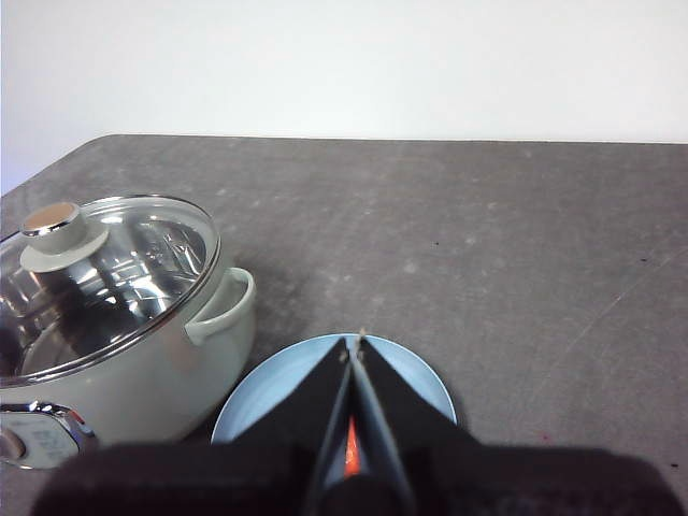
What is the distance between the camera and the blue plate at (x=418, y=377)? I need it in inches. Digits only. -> 16.9
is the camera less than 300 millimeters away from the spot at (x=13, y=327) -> No.
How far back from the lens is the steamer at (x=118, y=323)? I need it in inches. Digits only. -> 19.9
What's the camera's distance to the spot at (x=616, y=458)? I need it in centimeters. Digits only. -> 5.7
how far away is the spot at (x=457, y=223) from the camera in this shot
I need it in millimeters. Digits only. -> 620
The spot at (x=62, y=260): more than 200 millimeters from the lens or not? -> Yes.
